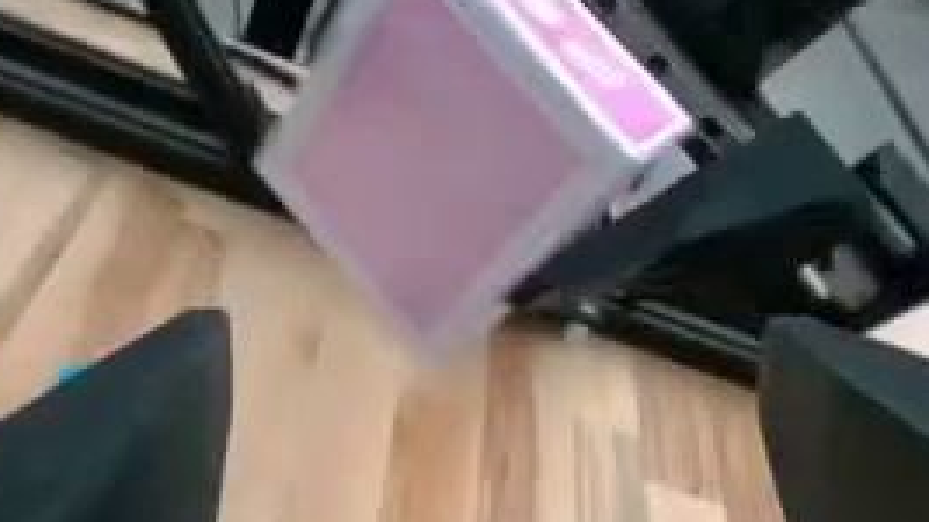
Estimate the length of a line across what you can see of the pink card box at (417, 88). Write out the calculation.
Physical size ≈ 6.6 cm
Opposite edges: (337, 8), (566, 237)
Size in the image = √((566 − 337)² + (237 − 8)²) = 324 px
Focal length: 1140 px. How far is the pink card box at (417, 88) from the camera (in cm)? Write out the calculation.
Distance from the camera = focal length × physical size / size in the image = 1140 × 6.6 / 324 = 23.2 cm
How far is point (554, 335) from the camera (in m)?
0.64
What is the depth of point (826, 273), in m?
0.27
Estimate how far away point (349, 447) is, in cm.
51.4
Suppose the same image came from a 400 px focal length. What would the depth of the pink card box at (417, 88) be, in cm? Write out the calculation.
Distance from the camera = focal length × physical size / size in the image = 400 × 6.6 / 324 = 8.1 cm
